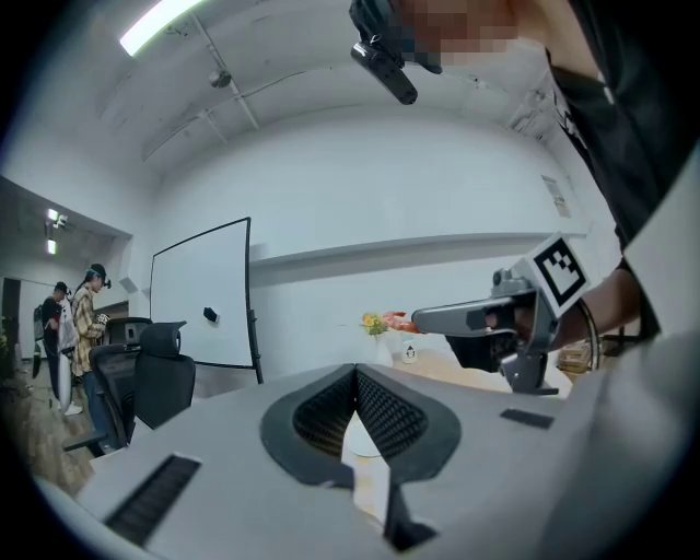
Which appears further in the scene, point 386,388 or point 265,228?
point 265,228

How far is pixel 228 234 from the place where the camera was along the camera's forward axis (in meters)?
0.893

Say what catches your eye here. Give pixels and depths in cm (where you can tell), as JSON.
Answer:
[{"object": "whiteboard", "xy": [202, 296], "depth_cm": 84.9}, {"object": "shrimp", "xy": [401, 323]}]

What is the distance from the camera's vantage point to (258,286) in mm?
1146

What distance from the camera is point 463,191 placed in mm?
1013

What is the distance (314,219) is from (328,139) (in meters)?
0.804

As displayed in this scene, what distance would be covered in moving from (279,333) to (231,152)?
1850 millimetres

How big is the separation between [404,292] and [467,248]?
2.001ft

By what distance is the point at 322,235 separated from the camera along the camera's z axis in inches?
40.22

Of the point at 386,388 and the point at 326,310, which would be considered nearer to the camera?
the point at 386,388

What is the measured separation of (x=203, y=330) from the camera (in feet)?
2.689

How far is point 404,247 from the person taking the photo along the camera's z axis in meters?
1.108

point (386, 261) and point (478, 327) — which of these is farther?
point (386, 261)

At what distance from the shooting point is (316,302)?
110.4cm

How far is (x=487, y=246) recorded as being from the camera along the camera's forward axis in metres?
1.066

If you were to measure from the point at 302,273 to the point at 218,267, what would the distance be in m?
0.557

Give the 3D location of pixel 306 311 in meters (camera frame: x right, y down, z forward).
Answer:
(-0.303, 0.205, 1.101)

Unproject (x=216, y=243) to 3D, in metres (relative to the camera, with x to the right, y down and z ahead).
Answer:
(-0.886, -0.251, 0.892)
